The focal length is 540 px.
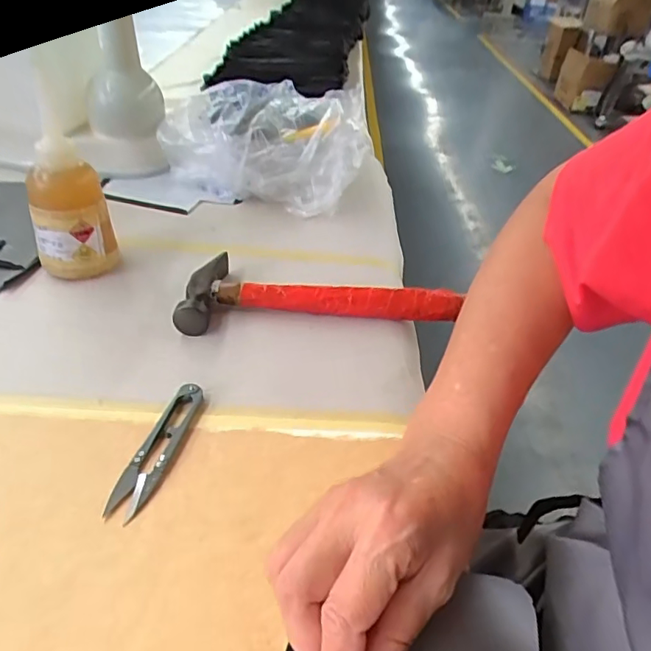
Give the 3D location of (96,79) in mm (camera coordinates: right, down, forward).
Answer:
(-252, -270, 592)

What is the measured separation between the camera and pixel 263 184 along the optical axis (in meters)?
0.60

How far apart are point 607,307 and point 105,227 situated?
1.313 ft

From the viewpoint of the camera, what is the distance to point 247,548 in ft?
0.97

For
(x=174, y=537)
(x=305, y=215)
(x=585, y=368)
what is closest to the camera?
(x=174, y=537)

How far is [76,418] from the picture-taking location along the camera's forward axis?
1.183ft

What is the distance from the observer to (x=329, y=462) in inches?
13.58

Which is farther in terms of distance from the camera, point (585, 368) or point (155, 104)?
point (155, 104)

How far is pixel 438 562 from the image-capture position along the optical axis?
0.827 ft

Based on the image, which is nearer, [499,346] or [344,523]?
[344,523]

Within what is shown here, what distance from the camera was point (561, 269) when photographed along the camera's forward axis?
0.34 metres

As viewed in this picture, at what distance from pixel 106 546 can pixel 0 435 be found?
0.12m

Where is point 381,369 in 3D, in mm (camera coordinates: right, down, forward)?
(43, 34, 418)

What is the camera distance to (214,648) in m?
0.26

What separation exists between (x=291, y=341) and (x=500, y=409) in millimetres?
180

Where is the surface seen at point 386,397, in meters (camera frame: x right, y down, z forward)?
(0.045, 0.052, 0.393)

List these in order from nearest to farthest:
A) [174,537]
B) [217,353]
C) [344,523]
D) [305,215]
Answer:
[344,523] < [174,537] < [217,353] < [305,215]

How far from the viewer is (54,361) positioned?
0.42 meters

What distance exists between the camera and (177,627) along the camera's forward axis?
265 mm

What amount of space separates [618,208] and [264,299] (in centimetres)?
26.8

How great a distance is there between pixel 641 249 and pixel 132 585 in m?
0.32

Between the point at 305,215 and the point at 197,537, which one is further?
the point at 305,215

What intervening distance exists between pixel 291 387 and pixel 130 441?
114mm
